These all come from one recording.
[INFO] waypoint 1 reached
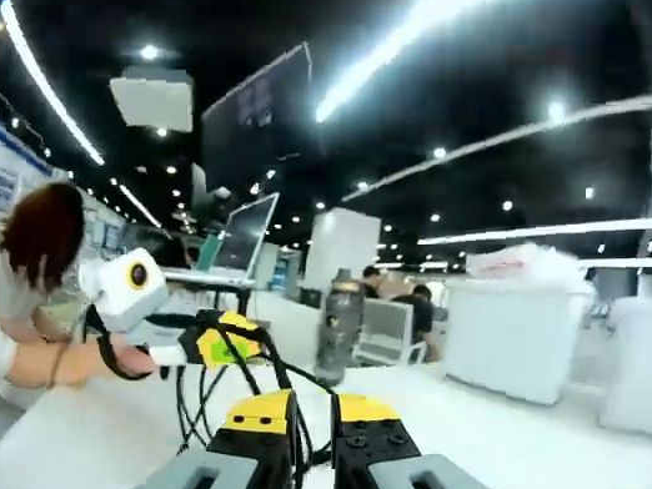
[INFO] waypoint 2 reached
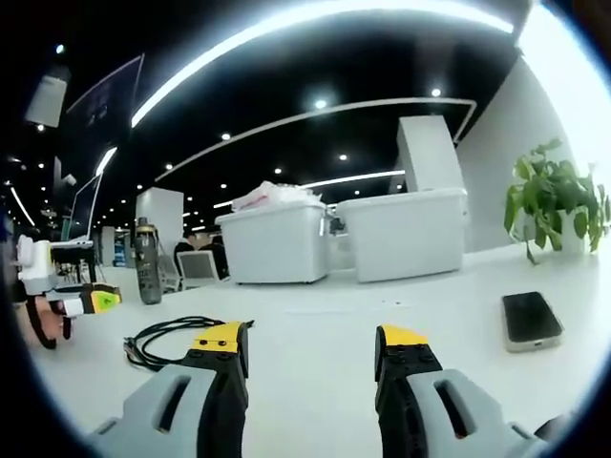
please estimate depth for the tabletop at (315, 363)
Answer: 0.18 metres
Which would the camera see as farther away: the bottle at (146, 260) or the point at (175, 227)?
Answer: The point at (175, 227)
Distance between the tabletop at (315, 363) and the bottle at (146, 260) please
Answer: 0.51 metres
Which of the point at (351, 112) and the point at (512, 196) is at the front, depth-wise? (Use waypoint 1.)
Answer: The point at (351, 112)
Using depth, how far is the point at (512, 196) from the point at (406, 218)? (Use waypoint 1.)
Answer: 2.33 metres
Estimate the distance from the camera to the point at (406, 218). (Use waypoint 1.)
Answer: 5.29 metres
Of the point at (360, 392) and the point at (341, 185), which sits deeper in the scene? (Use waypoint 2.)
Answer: The point at (341, 185)
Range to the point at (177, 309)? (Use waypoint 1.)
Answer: 0.23 metres
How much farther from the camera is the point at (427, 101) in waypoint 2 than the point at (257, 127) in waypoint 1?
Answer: 1.33 metres
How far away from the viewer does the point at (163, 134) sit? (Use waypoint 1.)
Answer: 3.06 metres
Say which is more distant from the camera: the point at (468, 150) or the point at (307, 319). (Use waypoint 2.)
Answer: The point at (468, 150)
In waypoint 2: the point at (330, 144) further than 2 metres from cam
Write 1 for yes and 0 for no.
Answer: 1
